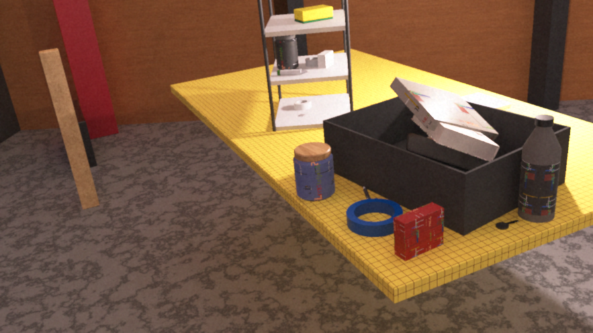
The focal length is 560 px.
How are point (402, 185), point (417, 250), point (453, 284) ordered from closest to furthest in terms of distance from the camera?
point (417, 250) → point (402, 185) → point (453, 284)

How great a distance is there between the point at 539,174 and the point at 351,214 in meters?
0.332

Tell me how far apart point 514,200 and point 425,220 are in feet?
0.749

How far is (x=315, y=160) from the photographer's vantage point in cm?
111.9

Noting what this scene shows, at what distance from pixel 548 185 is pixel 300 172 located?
0.458 meters

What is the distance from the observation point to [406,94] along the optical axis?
3.635 ft

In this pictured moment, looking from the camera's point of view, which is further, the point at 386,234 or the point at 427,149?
the point at 427,149

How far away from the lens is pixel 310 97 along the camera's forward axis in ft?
5.843

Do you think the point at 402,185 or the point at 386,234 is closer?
the point at 386,234

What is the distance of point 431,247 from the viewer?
955 millimetres

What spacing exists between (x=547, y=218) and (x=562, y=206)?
0.233 ft

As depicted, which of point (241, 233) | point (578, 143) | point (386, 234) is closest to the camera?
point (386, 234)

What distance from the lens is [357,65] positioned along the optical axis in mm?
2145

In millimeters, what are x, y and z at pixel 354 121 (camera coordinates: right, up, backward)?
(133, 103, -1298)

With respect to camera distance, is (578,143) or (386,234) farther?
(578,143)

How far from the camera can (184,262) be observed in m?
2.163

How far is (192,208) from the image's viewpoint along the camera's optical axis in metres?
2.573

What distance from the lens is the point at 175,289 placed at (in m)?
2.007

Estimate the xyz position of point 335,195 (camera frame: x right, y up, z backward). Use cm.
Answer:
(8.1, -6.1, -117.3)

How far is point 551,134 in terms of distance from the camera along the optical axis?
3.127ft

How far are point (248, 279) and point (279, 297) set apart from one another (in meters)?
0.165

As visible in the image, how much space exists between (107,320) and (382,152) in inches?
48.80

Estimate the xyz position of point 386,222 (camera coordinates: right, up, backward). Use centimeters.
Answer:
(16.1, -10.0, -100.9)
